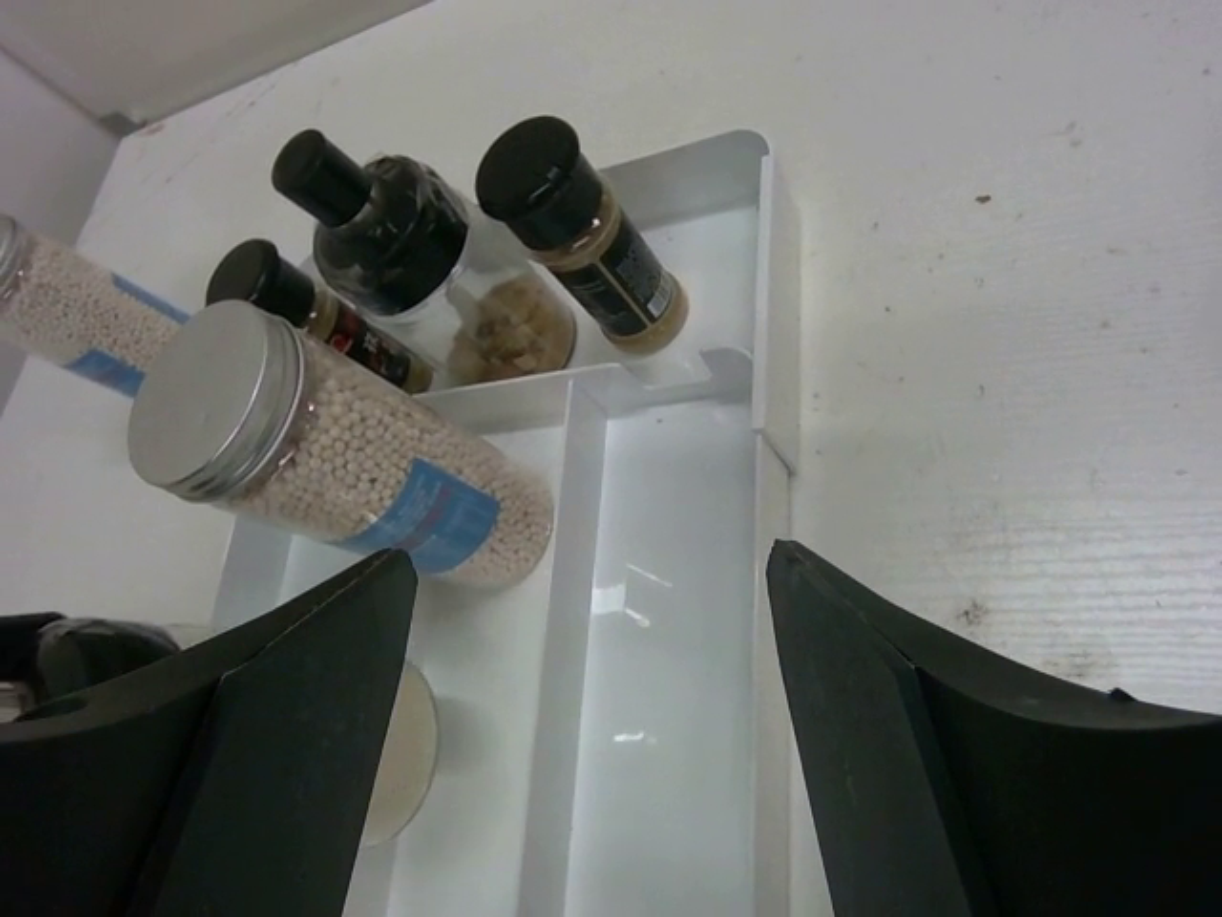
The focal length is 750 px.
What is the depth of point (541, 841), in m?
0.257
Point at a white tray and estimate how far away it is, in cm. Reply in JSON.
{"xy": [613, 782], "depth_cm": 27.2}
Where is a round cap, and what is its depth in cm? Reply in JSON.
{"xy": [537, 182], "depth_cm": 24.8}
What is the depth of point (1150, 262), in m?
0.255
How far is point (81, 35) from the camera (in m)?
0.652
